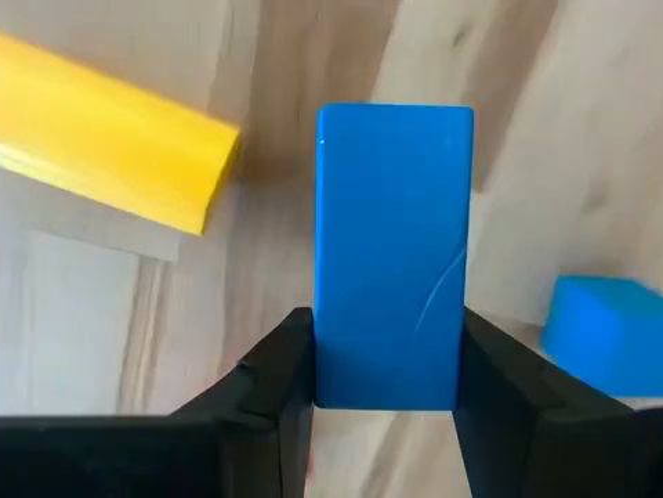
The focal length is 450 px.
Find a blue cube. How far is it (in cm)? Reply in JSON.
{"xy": [620, 332], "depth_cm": 13.6}
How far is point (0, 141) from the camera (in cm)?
10.4
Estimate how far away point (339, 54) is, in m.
0.129
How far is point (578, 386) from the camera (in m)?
0.068
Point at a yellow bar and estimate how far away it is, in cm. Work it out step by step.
Position in the image: (82, 132)
Edge pixels: (56, 186), (100, 73)
Span in the image = √((100 - 56)² + (186 - 73)²) = 121 px
Physical span ≈ 3.0 cm
Distance from the camera = focal length × physical span / span in the image = 450 × 3.0 / 121 = 11.2 cm
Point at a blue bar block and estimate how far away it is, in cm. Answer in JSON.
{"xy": [392, 235], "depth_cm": 8.3}
